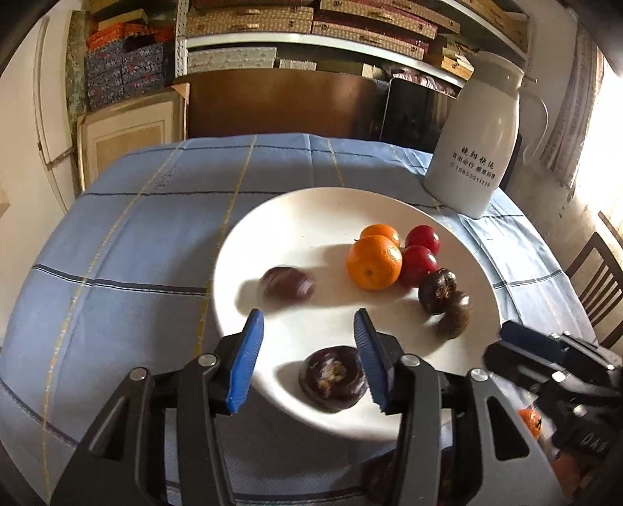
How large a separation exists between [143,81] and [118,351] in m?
1.246

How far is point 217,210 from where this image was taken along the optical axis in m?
0.277

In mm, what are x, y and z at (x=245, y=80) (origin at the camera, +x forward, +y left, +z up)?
(781, 262, 739)

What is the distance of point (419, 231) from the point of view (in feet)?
0.736

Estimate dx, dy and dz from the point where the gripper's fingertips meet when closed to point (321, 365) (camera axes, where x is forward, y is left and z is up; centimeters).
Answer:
(0.2, -0.8, -3.0)

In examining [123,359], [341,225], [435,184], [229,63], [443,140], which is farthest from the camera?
[229,63]

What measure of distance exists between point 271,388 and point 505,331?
16.2cm

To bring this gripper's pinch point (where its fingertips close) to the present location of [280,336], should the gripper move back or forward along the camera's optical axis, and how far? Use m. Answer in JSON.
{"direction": "forward", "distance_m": 0.038}

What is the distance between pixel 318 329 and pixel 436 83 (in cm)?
139.4

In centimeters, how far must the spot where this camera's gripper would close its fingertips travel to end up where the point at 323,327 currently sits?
5.4

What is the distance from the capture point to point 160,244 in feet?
0.742

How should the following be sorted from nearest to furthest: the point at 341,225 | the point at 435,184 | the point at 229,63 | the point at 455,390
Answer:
the point at 455,390 → the point at 341,225 → the point at 435,184 → the point at 229,63

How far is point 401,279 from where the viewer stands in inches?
7.99

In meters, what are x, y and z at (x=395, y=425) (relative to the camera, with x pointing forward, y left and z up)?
(0.108, -0.051, -0.099)

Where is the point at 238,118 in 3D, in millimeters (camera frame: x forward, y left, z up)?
(880, 301, 593)

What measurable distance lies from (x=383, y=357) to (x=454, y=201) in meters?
0.370

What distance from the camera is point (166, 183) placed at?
31.3cm

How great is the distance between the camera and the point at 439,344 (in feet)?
0.571

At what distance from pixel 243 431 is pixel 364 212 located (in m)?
0.252

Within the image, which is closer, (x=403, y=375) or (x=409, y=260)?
(x=403, y=375)

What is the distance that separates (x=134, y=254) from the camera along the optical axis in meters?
0.211

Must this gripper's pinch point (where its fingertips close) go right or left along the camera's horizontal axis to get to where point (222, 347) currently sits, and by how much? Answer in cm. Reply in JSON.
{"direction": "left", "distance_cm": 3.4}

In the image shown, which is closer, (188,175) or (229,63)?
(188,175)

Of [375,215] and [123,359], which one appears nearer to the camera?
[123,359]

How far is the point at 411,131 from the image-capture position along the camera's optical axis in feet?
3.088

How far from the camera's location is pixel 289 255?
0.739 feet

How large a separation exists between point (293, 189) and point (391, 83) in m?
0.881
